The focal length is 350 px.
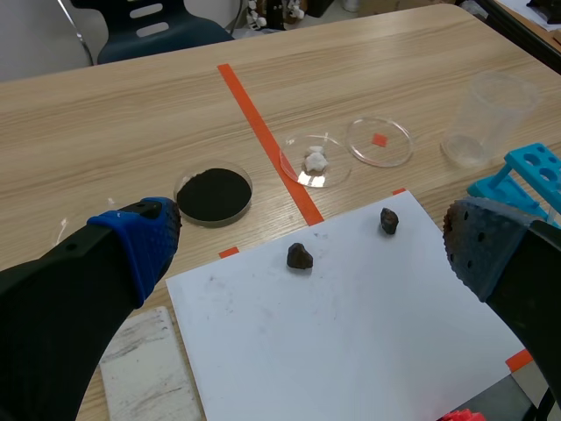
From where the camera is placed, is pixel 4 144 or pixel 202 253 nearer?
pixel 202 253

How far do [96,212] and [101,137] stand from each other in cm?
12.0

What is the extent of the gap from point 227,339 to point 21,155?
33.9cm

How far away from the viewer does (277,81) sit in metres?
0.526

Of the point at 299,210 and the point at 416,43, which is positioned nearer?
the point at 299,210

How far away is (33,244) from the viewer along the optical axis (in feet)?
1.132

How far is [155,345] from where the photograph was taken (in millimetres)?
286

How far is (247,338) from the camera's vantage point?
30.6cm

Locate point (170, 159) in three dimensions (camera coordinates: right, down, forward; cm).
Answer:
(-13.9, -7.1, 42.2)

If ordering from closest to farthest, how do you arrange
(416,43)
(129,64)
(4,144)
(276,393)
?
(276,393) → (4,144) → (129,64) → (416,43)

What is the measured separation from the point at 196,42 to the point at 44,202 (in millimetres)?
908

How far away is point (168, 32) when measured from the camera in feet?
3.568

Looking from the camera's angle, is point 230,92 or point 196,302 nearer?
point 196,302

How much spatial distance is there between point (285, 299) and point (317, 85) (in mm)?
345

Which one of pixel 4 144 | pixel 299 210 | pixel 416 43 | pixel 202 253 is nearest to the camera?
pixel 202 253

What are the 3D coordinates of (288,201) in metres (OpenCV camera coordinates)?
(0.006, -0.018, 0.398)

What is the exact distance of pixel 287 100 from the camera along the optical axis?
0.500 meters

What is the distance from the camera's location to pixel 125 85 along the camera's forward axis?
0.497 metres

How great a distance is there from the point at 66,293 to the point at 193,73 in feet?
1.707

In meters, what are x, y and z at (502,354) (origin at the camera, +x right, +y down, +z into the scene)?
(0.202, 0.127, 0.314)

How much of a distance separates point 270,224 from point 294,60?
323mm

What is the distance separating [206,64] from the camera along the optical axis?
0.537m

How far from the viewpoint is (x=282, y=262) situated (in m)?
0.352
